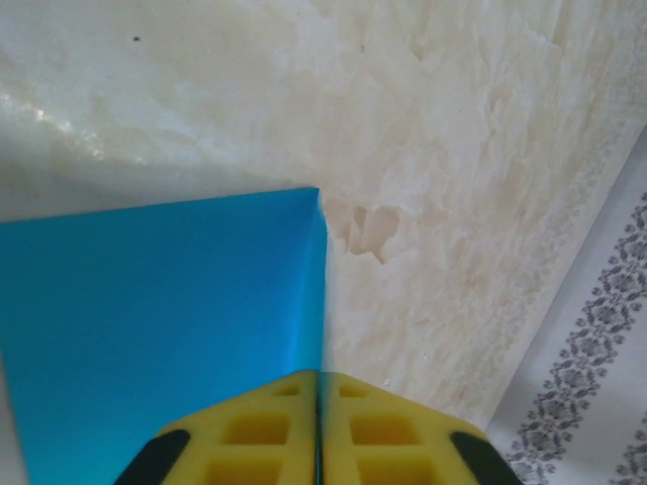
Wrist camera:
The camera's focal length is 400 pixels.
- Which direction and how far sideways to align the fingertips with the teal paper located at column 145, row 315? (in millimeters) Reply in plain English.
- The TCP must translate sideways to align with the teal paper located at column 145, row 315, by 50mm left.
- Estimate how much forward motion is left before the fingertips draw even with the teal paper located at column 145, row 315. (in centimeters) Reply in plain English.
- The approach depth from the fingertips to the teal paper located at column 145, row 315 is about 2.3cm.
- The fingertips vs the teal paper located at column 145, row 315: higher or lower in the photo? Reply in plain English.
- In the photo, the fingertips appear lower than the teal paper located at column 145, row 315.
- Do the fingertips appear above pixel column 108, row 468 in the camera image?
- Yes.
